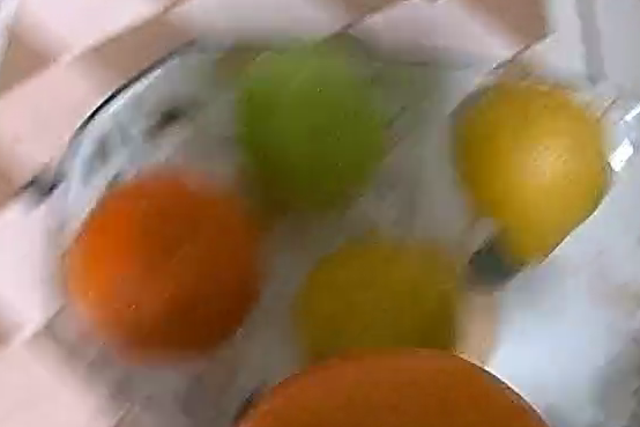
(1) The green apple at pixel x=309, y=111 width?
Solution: ~0.051 m
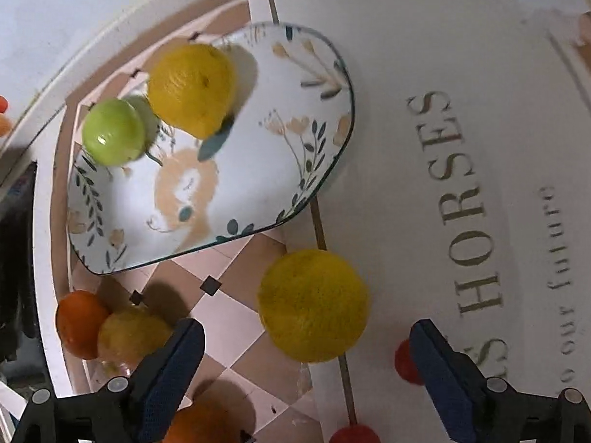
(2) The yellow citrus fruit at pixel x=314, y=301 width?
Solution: ~0.051 m
